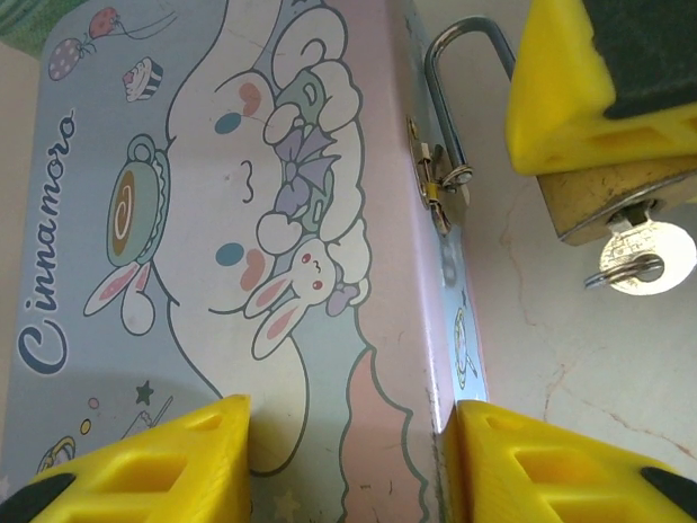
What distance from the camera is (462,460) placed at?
8.2 cm

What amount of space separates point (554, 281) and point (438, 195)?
0.202 feet

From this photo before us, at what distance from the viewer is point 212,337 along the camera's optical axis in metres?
0.100

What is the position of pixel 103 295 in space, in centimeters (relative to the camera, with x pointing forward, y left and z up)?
(11.9, 6.6, -0.9)

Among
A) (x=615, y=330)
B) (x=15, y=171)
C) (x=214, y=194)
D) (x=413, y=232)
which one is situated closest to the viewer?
(x=413, y=232)

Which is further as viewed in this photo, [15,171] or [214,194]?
[15,171]

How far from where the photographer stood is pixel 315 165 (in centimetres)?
9.9

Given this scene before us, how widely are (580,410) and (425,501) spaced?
0.080 meters

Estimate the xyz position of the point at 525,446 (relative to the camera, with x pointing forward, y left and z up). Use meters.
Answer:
(0.070, -0.028, -0.030)

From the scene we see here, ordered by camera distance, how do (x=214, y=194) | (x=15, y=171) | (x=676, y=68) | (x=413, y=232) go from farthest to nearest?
(x=15, y=171) → (x=214, y=194) → (x=413, y=232) → (x=676, y=68)

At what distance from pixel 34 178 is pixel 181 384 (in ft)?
0.314

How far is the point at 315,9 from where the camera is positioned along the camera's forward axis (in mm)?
110

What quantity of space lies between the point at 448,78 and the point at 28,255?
6.18 inches

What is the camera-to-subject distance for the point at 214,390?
9.7cm

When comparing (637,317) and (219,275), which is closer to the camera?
(219,275)

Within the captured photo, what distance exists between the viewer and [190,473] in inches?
2.52

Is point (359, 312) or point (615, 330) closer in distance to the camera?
point (359, 312)

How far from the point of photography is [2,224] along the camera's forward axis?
0.943ft

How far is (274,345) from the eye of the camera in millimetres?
93

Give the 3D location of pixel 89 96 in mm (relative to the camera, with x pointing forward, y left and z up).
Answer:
(143, 84, 54)

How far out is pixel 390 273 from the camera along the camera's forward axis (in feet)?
0.282

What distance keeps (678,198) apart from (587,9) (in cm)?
4.9
